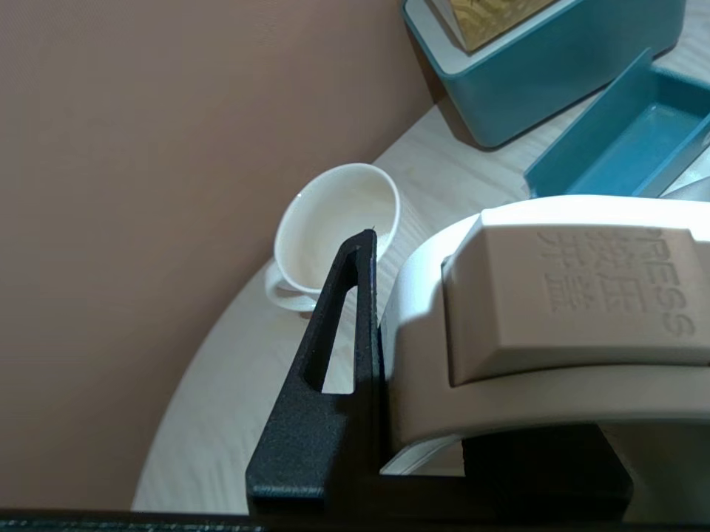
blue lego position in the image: can't see any blue lego
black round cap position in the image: not in frame
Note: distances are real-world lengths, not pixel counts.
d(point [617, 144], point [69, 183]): 39.5 centimeters
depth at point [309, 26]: 37.0 centimeters
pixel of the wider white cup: [333, 225]
